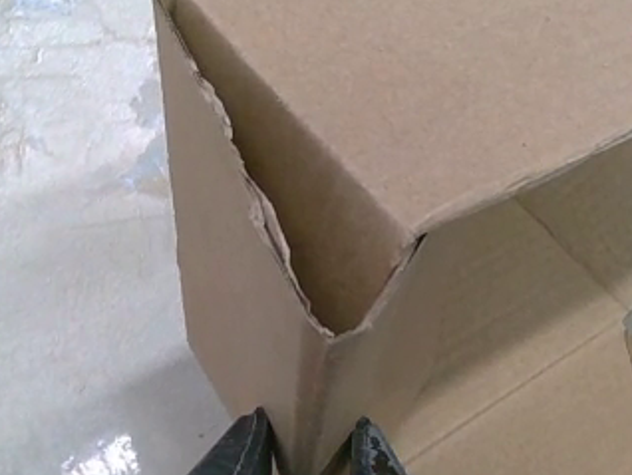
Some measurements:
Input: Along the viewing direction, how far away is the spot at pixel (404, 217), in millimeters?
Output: The depth is 88 mm.
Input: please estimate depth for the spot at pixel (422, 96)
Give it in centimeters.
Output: 10.0 cm.
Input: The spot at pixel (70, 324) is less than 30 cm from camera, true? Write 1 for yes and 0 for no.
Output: 1
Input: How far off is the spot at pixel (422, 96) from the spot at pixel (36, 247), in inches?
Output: Roughly 7.0 in in a straight line.
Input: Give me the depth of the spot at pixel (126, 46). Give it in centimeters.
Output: Roughly 28.3 cm from the viewpoint.
